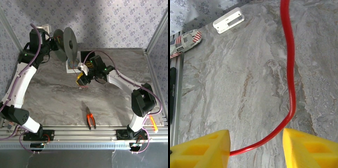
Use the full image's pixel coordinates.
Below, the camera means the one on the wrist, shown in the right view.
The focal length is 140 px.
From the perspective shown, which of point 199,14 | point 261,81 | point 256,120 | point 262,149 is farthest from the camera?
point 199,14

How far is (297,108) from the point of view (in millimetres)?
269

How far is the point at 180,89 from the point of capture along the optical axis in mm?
418

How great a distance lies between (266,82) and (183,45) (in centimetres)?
34.6

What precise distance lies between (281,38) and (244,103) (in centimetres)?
20.2

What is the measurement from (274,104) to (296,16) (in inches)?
10.57

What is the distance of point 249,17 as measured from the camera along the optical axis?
463mm

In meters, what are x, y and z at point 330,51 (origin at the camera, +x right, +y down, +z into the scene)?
(0.170, -0.071, 0.300)

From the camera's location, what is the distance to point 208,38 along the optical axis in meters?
0.49

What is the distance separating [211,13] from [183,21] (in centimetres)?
12.3

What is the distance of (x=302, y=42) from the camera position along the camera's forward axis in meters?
0.34

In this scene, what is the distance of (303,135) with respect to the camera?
0.08 m

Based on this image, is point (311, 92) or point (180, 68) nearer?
point (311, 92)

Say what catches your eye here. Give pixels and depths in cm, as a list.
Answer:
- barcode label [182, 42]: 48.2 cm

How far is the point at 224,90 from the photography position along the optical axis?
0.35 metres

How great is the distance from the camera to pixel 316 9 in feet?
1.23

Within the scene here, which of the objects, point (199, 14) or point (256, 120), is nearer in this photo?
point (256, 120)

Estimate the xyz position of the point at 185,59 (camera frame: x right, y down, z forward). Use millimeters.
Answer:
(-242, -87, 482)
